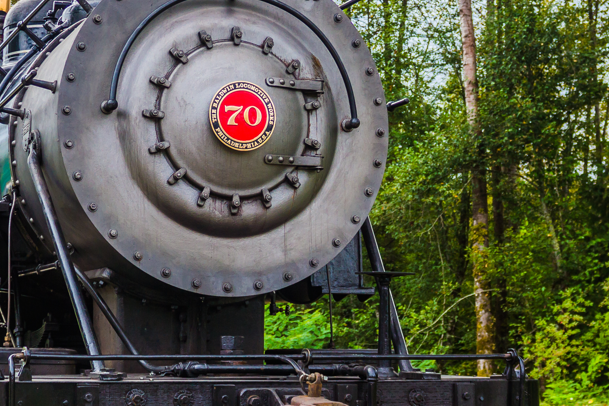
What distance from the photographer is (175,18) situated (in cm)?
449

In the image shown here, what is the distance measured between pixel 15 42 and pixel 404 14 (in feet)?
55.1

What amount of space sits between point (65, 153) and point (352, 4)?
62.6 inches

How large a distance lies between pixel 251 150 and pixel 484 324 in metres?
9.80

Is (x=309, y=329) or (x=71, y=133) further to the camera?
(x=309, y=329)

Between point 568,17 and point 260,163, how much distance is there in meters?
13.3

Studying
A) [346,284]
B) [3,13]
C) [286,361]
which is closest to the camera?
[286,361]

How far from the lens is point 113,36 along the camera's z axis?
4.35 meters

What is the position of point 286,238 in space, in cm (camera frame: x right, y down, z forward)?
(-8, 16, 463)

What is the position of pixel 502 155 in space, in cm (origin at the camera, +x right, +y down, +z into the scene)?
(288, -70, 1539)

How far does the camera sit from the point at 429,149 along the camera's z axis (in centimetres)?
1556

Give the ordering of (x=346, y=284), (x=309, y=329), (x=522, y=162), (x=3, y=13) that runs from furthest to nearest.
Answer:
(x=522, y=162) > (x=309, y=329) > (x=3, y=13) > (x=346, y=284)

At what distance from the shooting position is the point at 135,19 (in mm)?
4408

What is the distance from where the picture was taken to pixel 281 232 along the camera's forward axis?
4.62m

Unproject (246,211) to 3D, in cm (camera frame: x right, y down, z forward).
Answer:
(-25, 4, 448)

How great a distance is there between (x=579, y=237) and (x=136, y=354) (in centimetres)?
1278

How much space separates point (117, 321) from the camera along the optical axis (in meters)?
4.45

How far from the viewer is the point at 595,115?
1822 centimetres

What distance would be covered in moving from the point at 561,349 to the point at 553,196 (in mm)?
5207

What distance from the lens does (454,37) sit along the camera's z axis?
2208cm

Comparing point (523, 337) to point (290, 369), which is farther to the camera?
point (523, 337)

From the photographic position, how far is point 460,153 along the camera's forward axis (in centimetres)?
1497
